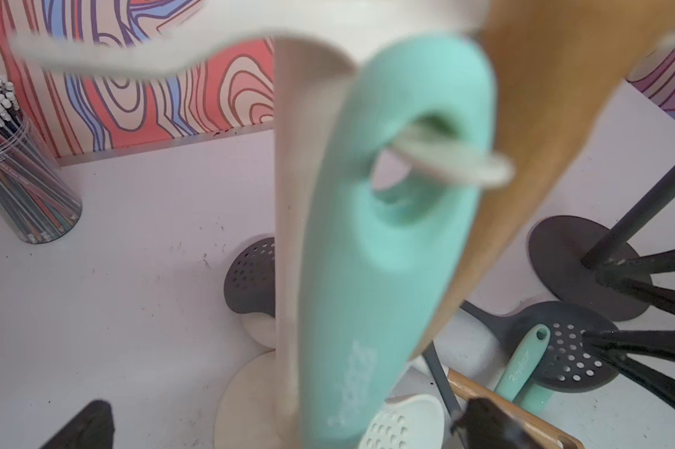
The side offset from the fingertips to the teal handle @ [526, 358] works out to 23.5 cm right.
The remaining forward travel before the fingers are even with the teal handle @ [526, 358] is 21.5 cm.
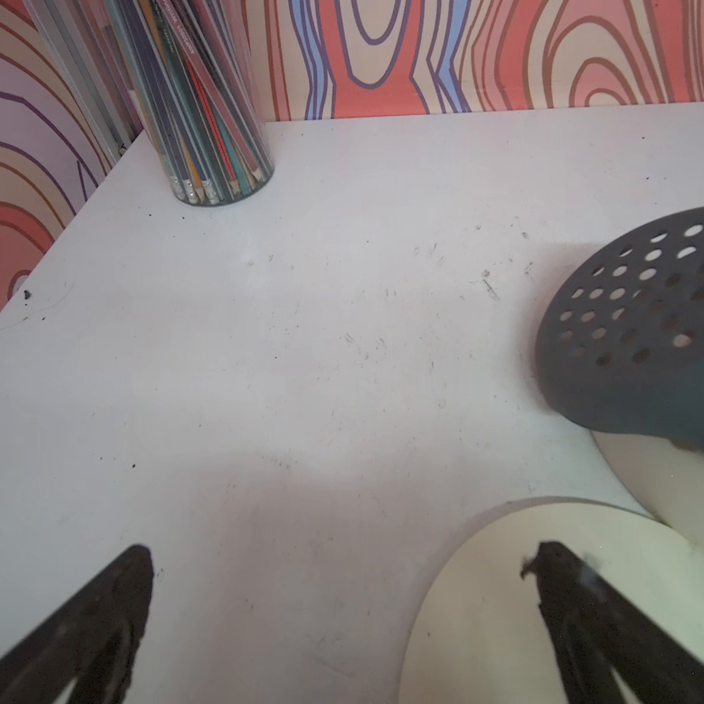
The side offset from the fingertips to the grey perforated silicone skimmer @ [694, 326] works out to 12.1 cm right.
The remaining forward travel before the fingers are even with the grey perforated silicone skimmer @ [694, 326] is 6.1 cm.
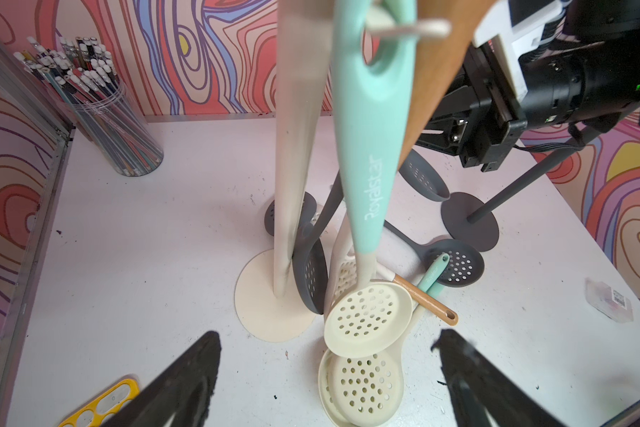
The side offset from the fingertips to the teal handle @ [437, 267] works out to 19.7 cm right.
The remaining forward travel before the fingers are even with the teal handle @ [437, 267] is 27.8 cm.
